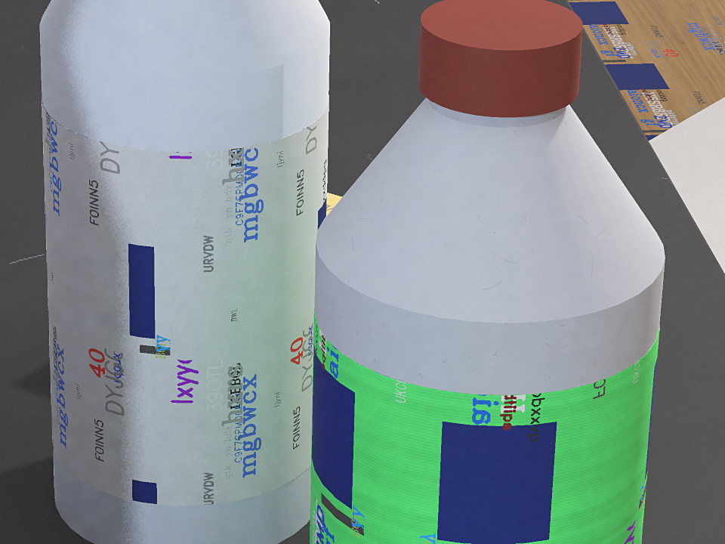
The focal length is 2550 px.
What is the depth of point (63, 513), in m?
0.592
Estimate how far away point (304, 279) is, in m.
0.564
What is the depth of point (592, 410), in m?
0.475
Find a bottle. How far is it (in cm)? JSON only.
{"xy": [485, 308], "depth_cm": 46.1}
